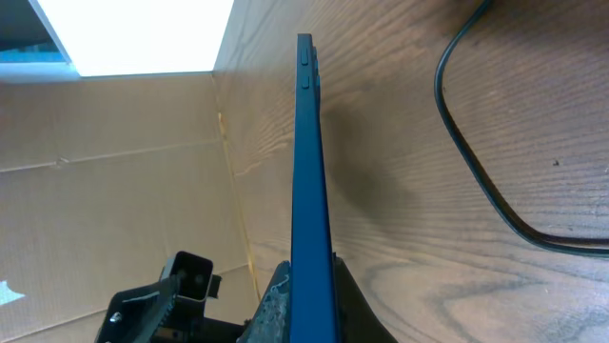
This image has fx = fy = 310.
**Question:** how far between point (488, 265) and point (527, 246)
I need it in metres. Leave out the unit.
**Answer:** 0.036

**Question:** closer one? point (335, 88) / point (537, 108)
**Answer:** point (537, 108)

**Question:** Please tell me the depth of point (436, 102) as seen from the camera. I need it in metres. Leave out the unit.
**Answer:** 0.244

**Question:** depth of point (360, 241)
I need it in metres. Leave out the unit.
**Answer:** 0.378

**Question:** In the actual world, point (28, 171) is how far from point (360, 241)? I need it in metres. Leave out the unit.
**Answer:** 0.786

